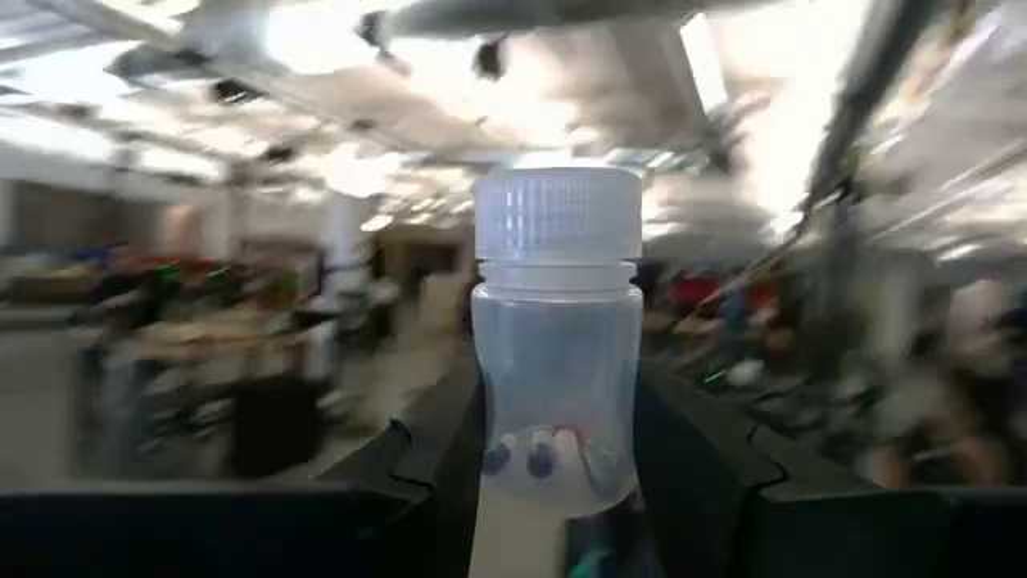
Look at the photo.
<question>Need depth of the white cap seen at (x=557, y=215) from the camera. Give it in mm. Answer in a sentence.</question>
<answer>From the viewpoint of this photo, the white cap seen at (x=557, y=215) is 92 mm away.</answer>
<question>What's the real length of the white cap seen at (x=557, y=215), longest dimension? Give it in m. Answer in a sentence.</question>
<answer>The overall length of the white cap seen at (x=557, y=215) works out to 0.030 m.</answer>
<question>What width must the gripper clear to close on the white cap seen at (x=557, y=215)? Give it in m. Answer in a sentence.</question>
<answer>The physical width of the white cap seen at (x=557, y=215) comes out to 0.016 m.</answer>
